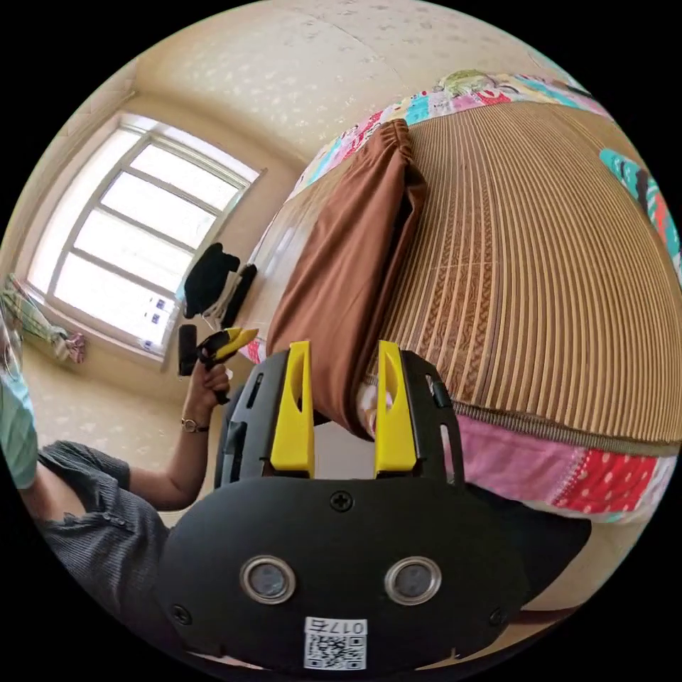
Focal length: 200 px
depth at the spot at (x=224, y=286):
74.1 centimetres
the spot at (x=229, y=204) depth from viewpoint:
127.4 centimetres
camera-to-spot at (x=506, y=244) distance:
13.6 centimetres
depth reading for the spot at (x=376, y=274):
23.0 centimetres
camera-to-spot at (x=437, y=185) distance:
23.2 centimetres
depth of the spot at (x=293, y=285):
40.7 centimetres
